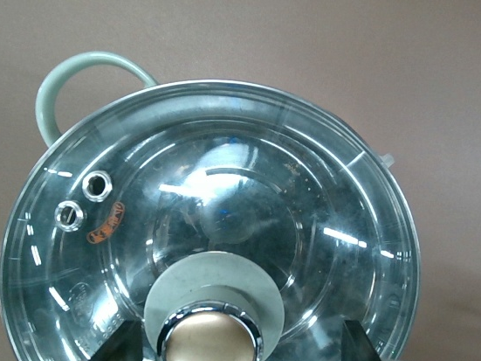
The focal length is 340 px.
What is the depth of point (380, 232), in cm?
20.4
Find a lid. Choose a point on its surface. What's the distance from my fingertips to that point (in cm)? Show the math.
Where the fingertips would meet: at (242, 327), depth ≈ 16.4 cm
Lid: at (182, 170), depth ≈ 20.2 cm
Forward = object depth − fingertip depth = 20.2 − 16.4 = 3.8 cm
Right of the fingertips ≈ -3.8 cm
Down from the fingertips ≈ -8.0 cm
Total distance = √(forward² + right² + down²) = √(3.8² + (-3.8)² + (-8.0)²) = 9.6 cm
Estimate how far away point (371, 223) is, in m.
0.204
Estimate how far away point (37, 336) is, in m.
0.200
